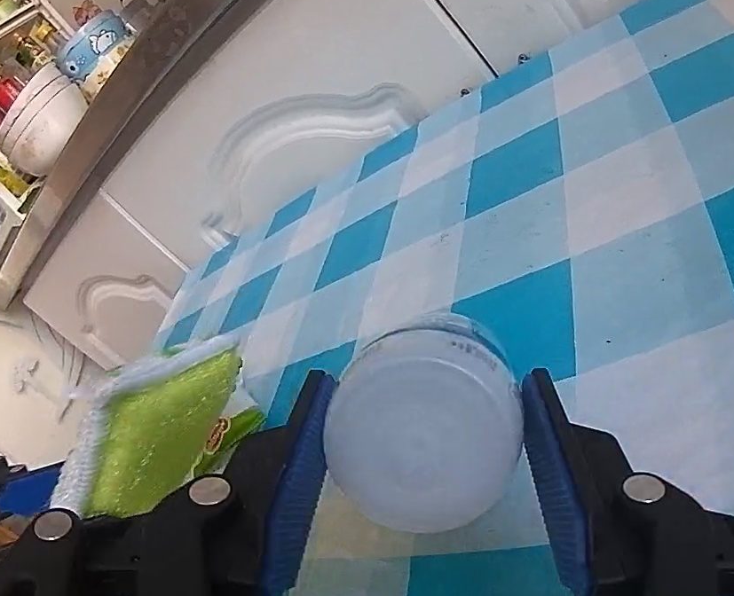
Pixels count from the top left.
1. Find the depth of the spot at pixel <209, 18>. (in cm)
Approximately 36.3 cm.
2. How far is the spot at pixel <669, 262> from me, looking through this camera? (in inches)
Approximately 6.5 in.
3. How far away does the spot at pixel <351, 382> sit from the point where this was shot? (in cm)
Approximately 10.5 cm.
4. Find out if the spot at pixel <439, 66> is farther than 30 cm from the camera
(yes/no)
Yes.
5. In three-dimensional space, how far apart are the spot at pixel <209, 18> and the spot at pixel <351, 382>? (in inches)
Approximately 14.3 in.
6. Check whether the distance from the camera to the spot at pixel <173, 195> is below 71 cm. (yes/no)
Yes.
